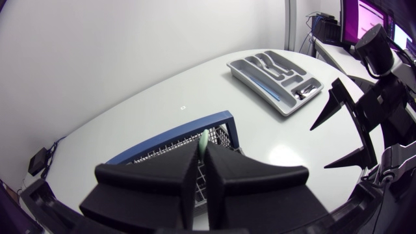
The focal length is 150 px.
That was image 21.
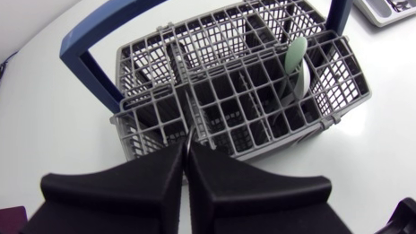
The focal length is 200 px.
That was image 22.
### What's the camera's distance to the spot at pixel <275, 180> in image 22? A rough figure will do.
6 cm.

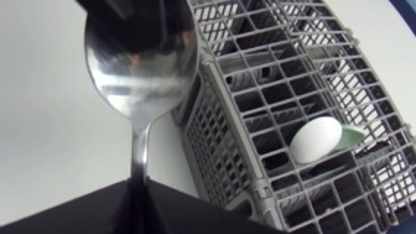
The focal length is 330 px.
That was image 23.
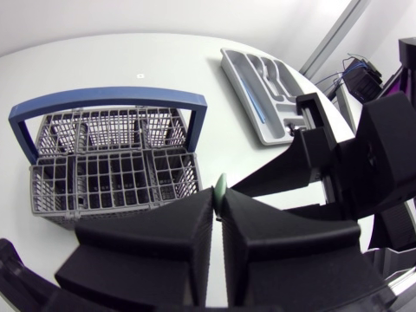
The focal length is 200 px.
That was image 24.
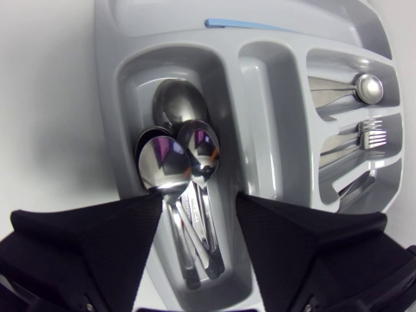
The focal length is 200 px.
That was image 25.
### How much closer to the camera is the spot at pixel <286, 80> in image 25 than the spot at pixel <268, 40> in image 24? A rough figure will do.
73 cm.

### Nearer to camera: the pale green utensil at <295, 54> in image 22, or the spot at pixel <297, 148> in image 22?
The pale green utensil at <295, 54> in image 22.

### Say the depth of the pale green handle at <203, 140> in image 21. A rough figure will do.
11 cm.

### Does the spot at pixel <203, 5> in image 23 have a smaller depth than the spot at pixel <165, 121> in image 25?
Nope.

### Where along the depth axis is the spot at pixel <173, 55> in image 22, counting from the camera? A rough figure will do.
19 cm.

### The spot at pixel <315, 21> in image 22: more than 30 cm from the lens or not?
Nope.

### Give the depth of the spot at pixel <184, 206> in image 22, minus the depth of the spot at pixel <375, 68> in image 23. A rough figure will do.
-21 cm.

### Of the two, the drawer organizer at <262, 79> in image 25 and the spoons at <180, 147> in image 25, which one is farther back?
The drawer organizer.

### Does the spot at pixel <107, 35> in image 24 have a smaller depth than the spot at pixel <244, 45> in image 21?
Yep.

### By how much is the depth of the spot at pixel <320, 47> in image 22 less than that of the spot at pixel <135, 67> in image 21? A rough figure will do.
48 cm.

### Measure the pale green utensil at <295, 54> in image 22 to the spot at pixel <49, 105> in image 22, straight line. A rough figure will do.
47 cm.

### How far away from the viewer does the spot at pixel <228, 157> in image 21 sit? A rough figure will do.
7 cm.

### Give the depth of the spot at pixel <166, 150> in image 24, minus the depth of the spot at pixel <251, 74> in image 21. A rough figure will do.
-38 cm.

